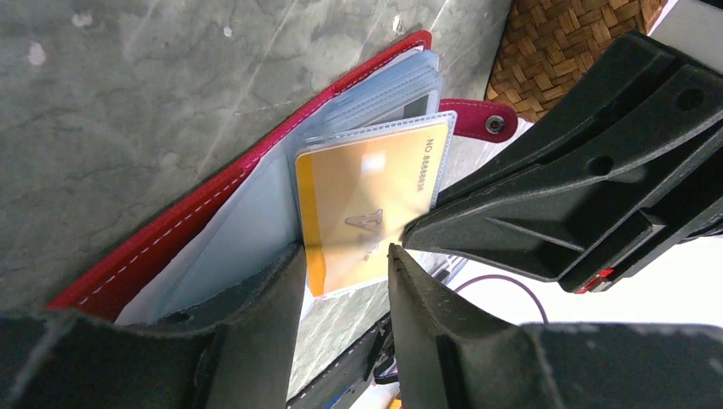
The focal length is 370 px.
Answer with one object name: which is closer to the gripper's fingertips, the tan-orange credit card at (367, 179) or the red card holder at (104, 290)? tan-orange credit card
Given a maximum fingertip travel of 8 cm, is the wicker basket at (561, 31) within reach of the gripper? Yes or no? no
